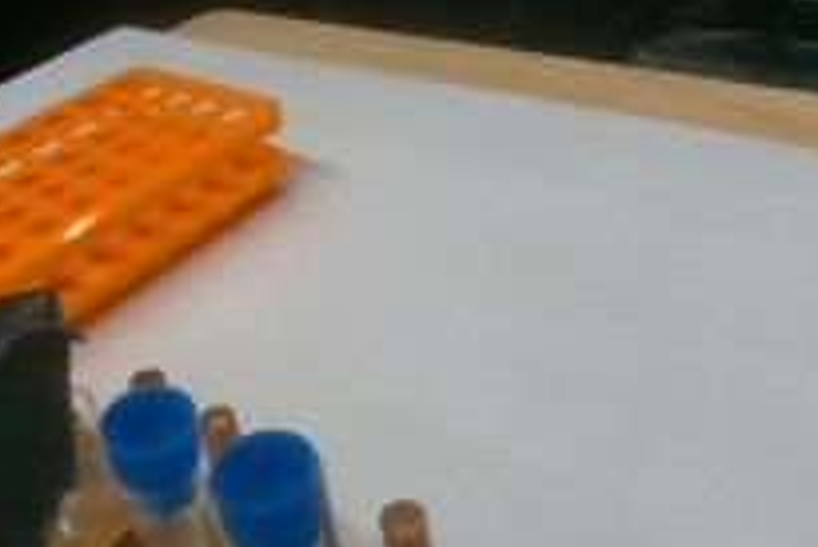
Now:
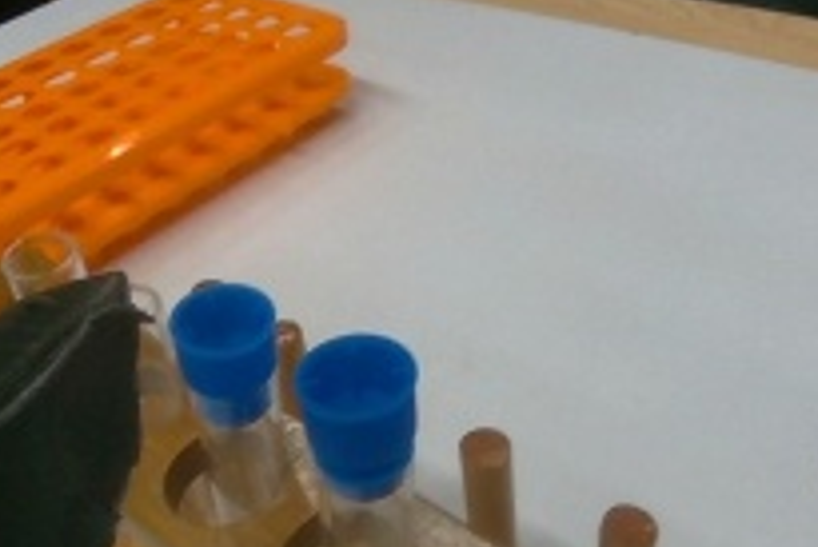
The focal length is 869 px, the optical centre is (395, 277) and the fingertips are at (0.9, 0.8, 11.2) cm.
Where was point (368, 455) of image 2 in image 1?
[278, 541]
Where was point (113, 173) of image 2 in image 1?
[59, 260]
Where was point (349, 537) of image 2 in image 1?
out of view
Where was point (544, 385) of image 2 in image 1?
[475, 448]
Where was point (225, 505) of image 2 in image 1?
out of view
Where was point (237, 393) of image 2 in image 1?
[164, 486]
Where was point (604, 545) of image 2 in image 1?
out of view
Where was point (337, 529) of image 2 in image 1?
out of view
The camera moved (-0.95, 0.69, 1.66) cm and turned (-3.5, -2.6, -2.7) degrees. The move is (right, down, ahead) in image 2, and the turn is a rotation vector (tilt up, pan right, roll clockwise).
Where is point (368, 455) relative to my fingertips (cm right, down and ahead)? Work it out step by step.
In image 1: (278, 541)
Lens distortion: small
Corrected for the turn = (278, 541) rotated by (3.5, 2.6, 2.7) degrees = (309, 478)
Parallax in x = 309 - 368 = -59 px
Pixels from centre = 309 - 395 = -86 px
Depth = (focal length * move right - pixels from centre * move ahead) / parallax = (869 * (-0.95) - (-86) * 1.66) / (-59) = (-825.55 - (-142.76)) / (-59) = -682.79 / (-59) = 11.6 cm
Right of the camera = (x - centre x) * depth / focal length = (368 - 395) * 11.6 / 869 = -0.4 cm
Down from the camera = (y - centre y) * depth / focal length = (455 - 277) * 11.6 / 869 = 2.4 cm
From the fingertips = (right, down, depth) - fingertips = (-0.4, 2.4, 11.6) - (0.9, 0.8, 11.2) = (-1.3, 1.6, 0.4) cm
Between the fingers? maybe
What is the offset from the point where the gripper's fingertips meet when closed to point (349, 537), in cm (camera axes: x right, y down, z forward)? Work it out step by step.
In image 1: out of view, so can't triangulate
Depth by eye ≈ 12.7 cm
Right of the camera = (x - centre x) * depth / focal length = (349 - 395) * 12.7 / 869 = -0.7 cm
Down from the camera = (y - centre y) * depth / focal length = (537 - 277) * 12.7 / 869 = 3.8 cm
From the fingertips = (right, down, depth) - fingertips = (-0.7, 3.8, 12.7) - (0.9, 0.8, 11.2) = (-1.6, 3.0, 1.5) cm
Between the fingers? no
